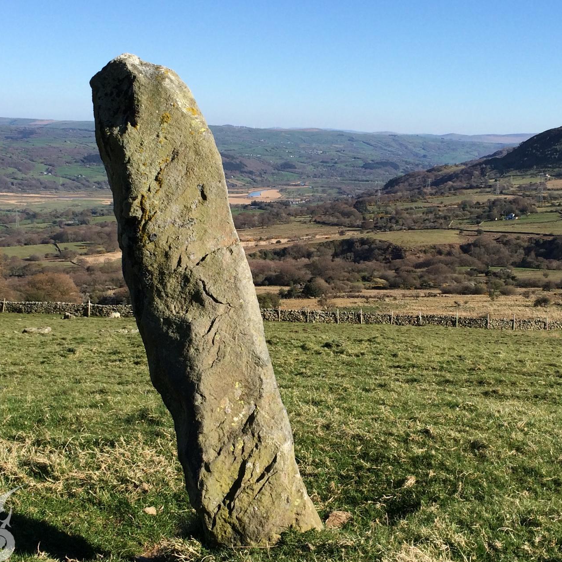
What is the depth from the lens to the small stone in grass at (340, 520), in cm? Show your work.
Edges: (326, 519), (350, 519)
Real size across the line of sight ≈ 33.0 cm
Size in the image = 350 − 326 = 24 px
Focal length ≈ 600 px
Depth = focal length × real size ÷ size in the image = 600 × 33.0 ÷ 24 = 825.0 cm
